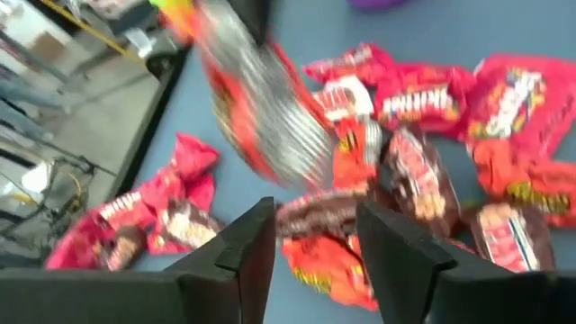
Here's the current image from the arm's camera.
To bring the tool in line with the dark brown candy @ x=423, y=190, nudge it right.
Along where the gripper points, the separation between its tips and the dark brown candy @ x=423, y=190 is 5.9 centimeters.
